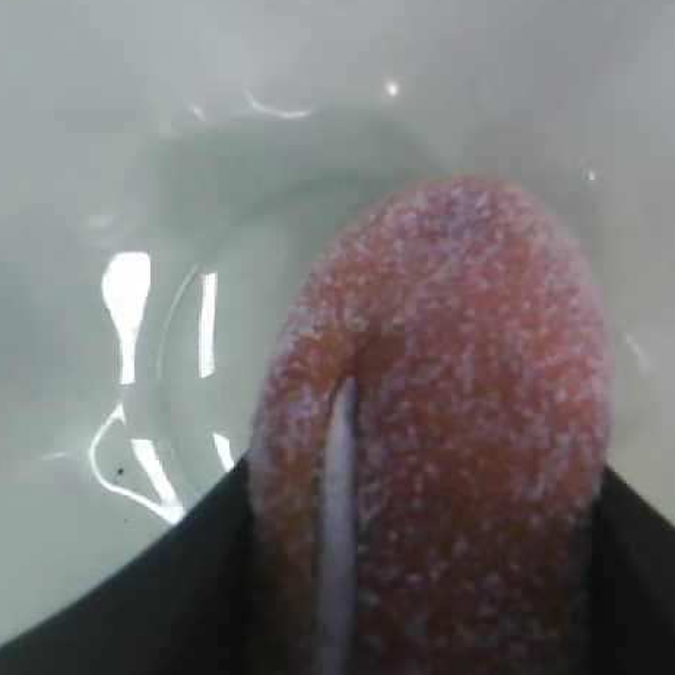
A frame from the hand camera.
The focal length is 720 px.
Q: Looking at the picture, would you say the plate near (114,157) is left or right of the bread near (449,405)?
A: Left.
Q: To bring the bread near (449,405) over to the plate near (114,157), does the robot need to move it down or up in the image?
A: Up.
